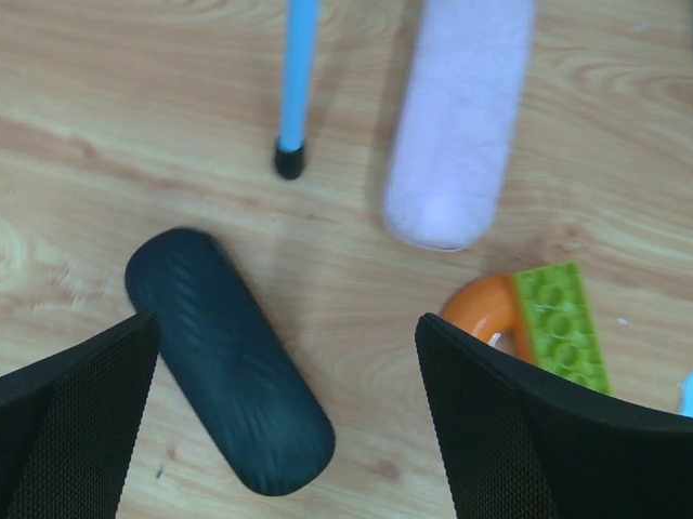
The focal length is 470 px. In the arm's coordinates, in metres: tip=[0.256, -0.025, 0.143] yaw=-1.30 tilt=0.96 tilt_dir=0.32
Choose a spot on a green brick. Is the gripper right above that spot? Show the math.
Green brick: at (550, 287)
Where the gripper would land: (302, 313)
Gap right in the image: about 0.131 m
Gap up in the image: about 0.017 m
Image right, in the arm's axes = (cos(yaw), sin(yaw)) = (cos(-1.30), sin(-1.30)) = (0.267, -0.964)
Image up, in the arm's axes = (-sin(yaw), cos(yaw)) = (0.964, 0.267)
Move = gap right * image right + gap up * image up = 0.131 * (0.267, -0.964) + 0.017 * (0.964, 0.267) = (0.051, -0.122) m
New position = tip + move = (0.256, -0.025) + (0.051, -0.122) = (0.307, -0.147) m
Distance to move = sqrt(0.051^2 + (-0.122)^2) = 0.132 m
Lined up (within 0.02 m)? 0.132 >= 0.02, so no
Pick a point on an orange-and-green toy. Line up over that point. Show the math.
Orange-and-green toy: at (528, 305)
Where the gripper would land: (302, 313)
Gap right in the image: about 0.120 m
Gap up in the image: about 0.007 m
Image right, in the arm's axes = (cos(yaw), sin(yaw)) = (cos(-1.30), sin(-1.30)) = (0.267, -0.964)
Image up, in the arm's axes = (-sin(yaw), cos(yaw)) = (0.964, 0.267)
Move = gap right * image right + gap up * image up = 0.120 * (0.267, -0.964) + 0.007 * (0.964, 0.267) = (0.039, -0.114) m
New position = tip + move = (0.256, -0.025) + (0.039, -0.114) = (0.295, -0.139) m
Distance to move = sqrt(0.039^2 + (-0.114)^2) = 0.120 m
Lined up to begin with (within 0.02 m)? 0.120 >= 0.02, so no
